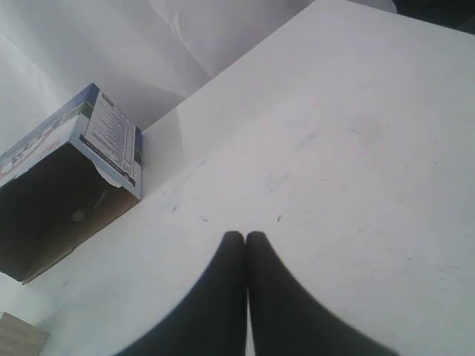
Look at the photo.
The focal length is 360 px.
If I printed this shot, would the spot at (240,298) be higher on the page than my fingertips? No.
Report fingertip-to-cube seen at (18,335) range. 40.3 cm from the fingertips.
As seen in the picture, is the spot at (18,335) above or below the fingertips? In the picture, the spot at (18,335) is below the fingertips.
